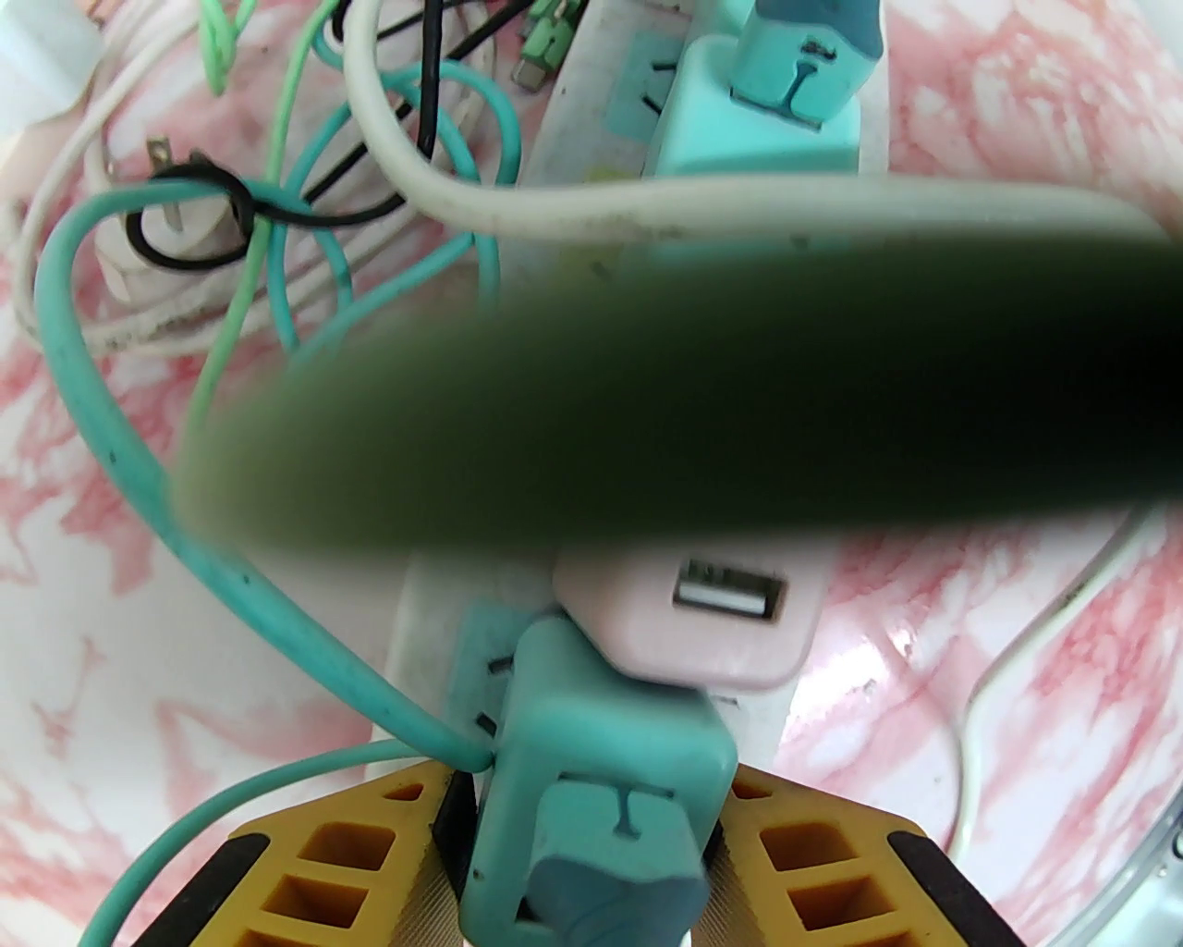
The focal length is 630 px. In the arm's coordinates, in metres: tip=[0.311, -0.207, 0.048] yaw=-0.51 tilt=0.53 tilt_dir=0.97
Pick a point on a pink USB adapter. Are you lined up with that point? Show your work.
Pink USB adapter: at (691, 623)
Going straight down, the gripper lands at: (539, 764)
Gap right in the picture ≈ 0.014 m
Gap up in the picture ≈ 0.028 m
Picture right, in the arm's axes = (cos(yaw), sin(yaw)) = (cos(-0.51), sin(-0.51)) = (0.873, -0.488)
Picture up, in the arm's axes = (-sin(yaw), cos(yaw)) = (0.488, 0.873)
Move = gap right × picture right + gap up × picture up = 0.014 × (0.873, -0.488) + 0.028 × (0.488, 0.873) = (0.026, 0.018) m
Target = tip + move = (0.311, -0.207) + (0.026, 0.018) = (0.337, -0.189) m
Distance to move = √(0.026² + 0.018²) = 0.032 m
Lined up (within 0.02 m)? 0.032 ≥ 0.02, so no
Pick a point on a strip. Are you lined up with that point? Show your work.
Strip: at (425, 638)
Going straight down, the gripper lands at: (539, 764)
Gap right in the picture ≈ -0.019 m
Gap up in the picture ≈ 0.018 m
Picture right, in the arm's axes = (cos(yaw), sin(yaw)) = (cos(-0.51), sin(-0.51)) = (0.873, -0.488)
Picture up, in the arm's axes = (-sin(yaw), cos(yaw)) = (0.488, 0.873)
Move = gap right × picture right + gap up × picture up = -0.019 × (0.873, -0.488) + 0.018 × (0.488, 0.873) = (-0.008, 0.025) m
Target = tip + move = (0.311, -0.207) + (-0.008, 0.025) = (0.303, -0.182) m
Distance to move = √((-0.008)² + 0.025²) = 0.026 m
Lined up (within 0.02 m)? 0.026 ≥ 0.02, so no
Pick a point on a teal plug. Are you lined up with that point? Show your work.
Teal plug: at (603, 729)
Going straight down, the gripper lands at: (539, 764)
Gap right in the picture ≈ 0.005 m
Gap up in the picture ≈ 0.018 m
Picture right, in the arm's axes = (cos(yaw), sin(yaw)) = (cos(-0.51), sin(-0.51)) = (0.873, -0.488)
Picture up, in the arm's axes = (-sin(yaw), cos(yaw)) = (0.488, 0.873)
Move = gap right × picture right + gap up × picture up = 0.005 × (0.873, -0.488) + 0.018 × (0.488, 0.873) = (0.013, 0.013) m
Target = tip + move = (0.311, -0.207) + (0.013, 0.013) = (0.324, -0.194) m
Distance to move = √(0.013² + 0.013²) = 0.018 m
Lined up (within 0.02 m)? 0.018 < 0.02, so yes
